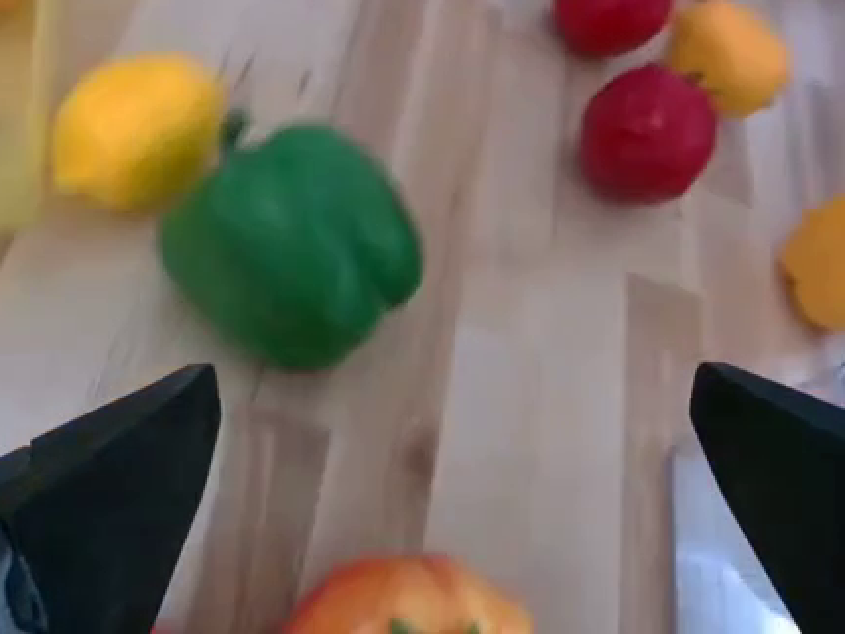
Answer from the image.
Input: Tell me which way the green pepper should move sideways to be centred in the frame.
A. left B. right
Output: B.
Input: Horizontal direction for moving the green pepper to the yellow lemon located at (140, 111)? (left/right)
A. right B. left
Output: B.
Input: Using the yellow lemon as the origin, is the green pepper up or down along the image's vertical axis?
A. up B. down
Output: B.
